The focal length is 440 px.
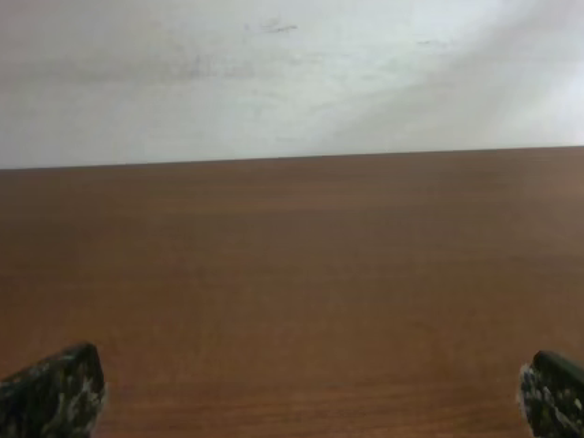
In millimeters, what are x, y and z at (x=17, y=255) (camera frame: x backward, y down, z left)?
(-466, 37, 277)

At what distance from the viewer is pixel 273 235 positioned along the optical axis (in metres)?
0.461

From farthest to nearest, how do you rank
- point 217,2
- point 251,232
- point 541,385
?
point 217,2, point 251,232, point 541,385

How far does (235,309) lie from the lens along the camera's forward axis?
1.210 feet

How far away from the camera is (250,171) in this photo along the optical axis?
1.964 feet

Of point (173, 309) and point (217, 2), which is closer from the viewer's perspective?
point (173, 309)

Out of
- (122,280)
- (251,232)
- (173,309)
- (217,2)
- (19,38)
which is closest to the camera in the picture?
(173,309)

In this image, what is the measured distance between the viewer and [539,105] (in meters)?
0.573

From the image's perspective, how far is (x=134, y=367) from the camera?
0.325 m

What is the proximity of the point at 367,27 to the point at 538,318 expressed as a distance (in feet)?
1.284

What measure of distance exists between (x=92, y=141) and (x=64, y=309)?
0.324 meters

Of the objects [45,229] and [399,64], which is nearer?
[45,229]

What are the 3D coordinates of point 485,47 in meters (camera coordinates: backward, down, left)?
(-0.541, -0.218, -0.245)

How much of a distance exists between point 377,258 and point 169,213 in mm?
247

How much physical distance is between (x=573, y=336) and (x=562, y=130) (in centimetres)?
38.6

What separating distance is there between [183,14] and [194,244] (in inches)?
11.54

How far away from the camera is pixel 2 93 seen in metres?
0.611

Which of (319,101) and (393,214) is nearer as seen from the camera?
(393,214)

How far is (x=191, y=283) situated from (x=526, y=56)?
491mm

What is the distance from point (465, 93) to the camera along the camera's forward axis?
0.572 m

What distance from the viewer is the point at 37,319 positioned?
0.379 meters

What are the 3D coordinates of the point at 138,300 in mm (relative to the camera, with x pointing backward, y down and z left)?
(-388, 70, 130)

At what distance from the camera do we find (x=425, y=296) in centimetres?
36.1
